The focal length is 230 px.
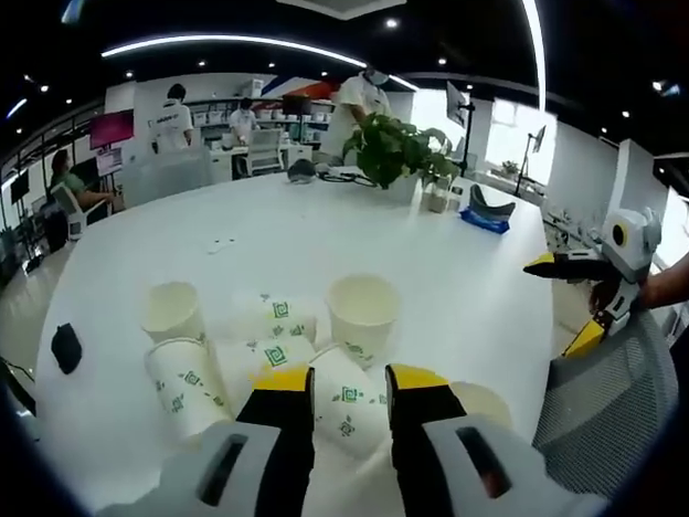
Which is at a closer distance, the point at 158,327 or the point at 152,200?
the point at 158,327

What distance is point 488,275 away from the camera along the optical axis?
412 millimetres

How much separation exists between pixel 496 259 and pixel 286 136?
4020 millimetres

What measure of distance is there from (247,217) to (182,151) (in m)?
0.590

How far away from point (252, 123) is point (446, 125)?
4268mm

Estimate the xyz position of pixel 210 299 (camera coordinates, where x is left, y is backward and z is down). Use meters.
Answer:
(0.199, -0.302, 0.061)

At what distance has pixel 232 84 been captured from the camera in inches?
137.64

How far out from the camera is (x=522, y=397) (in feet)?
0.598

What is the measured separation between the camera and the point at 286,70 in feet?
13.296

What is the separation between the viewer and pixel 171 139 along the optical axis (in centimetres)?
144.5

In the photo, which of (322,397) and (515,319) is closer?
(322,397)

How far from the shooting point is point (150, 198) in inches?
27.46

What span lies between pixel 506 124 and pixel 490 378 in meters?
5.780

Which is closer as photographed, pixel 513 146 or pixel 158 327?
pixel 158 327

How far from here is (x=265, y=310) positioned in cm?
21.3

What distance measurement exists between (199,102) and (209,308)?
496.0 cm

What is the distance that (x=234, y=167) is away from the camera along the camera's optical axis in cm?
252.6

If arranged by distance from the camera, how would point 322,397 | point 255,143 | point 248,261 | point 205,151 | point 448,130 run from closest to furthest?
point 322,397
point 248,261
point 205,151
point 255,143
point 448,130

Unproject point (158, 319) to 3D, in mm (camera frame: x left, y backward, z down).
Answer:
(166, -155, 55)

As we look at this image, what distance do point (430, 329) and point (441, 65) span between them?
547.9 cm

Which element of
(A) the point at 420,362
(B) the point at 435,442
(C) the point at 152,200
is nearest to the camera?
(B) the point at 435,442

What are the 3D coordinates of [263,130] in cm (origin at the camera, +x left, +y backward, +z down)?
(100.4, -245.4, -156.6)

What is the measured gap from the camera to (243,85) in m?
3.698
